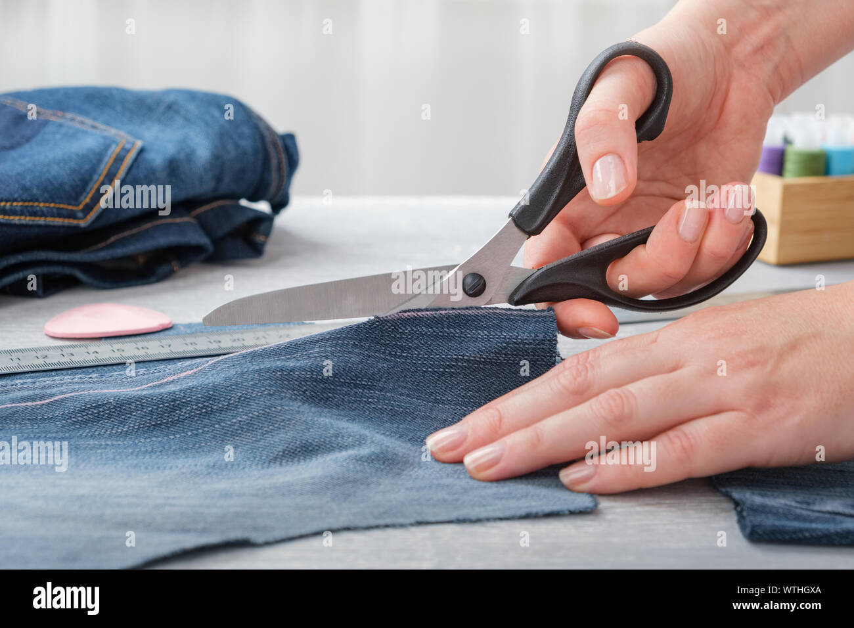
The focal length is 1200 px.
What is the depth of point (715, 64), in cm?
50.5
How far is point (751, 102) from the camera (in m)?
0.520
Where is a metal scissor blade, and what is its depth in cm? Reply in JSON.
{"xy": [321, 300], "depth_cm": 42.3}
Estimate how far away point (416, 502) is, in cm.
35.6
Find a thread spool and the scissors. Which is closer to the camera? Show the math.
Thread spool: pixel (805, 150), depth ≈ 61.8 cm
Scissors: pixel (506, 246), depth ≈ 43.6 cm
Depths: 43.6 < 61.8
Closer: scissors
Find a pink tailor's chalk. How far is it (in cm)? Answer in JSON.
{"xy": [105, 321], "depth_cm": 50.0}
